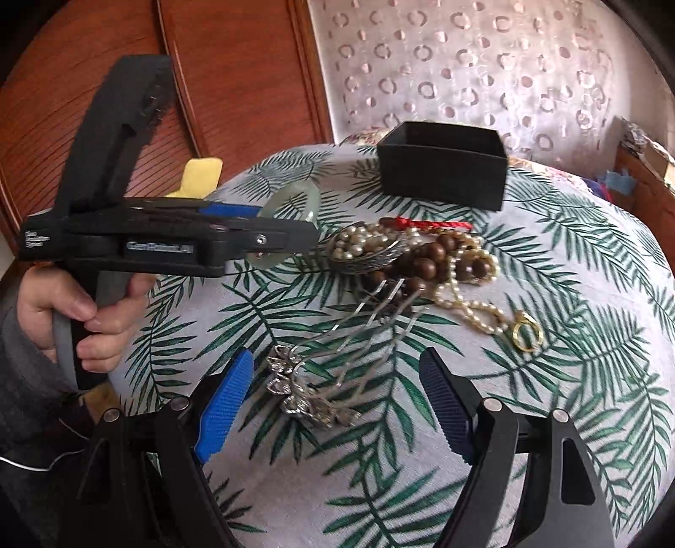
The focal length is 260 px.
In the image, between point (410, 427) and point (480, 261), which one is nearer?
point (410, 427)

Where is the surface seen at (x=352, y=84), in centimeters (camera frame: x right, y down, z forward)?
(14.2, -170.3, 172.5)

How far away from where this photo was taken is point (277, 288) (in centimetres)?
19.1

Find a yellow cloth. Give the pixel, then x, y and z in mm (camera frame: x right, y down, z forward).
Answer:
[198,173], at (-348, -282, 552)

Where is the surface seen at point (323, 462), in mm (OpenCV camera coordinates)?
(-6, 85, 102)

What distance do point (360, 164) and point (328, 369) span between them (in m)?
0.298

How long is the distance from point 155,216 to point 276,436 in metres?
0.117

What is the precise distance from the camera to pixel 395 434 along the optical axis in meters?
0.107

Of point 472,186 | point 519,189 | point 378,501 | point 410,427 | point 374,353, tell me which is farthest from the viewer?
point 519,189

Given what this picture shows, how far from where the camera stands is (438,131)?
0.913 ft

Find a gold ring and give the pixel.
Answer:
[525, 333]

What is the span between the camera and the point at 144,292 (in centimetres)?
12.9

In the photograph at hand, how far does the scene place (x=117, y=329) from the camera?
0.115m

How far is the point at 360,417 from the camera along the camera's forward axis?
0.116m

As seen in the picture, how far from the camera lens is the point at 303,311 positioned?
17.1cm

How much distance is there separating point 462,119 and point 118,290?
2.175 meters

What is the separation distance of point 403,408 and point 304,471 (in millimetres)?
58

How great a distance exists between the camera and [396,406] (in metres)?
0.117

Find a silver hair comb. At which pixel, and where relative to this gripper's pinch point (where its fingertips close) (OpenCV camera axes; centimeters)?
(304, 392), offset (-1.7, 1.8, -0.6)

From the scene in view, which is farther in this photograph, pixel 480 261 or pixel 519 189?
pixel 519 189

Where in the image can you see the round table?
[591, 253]
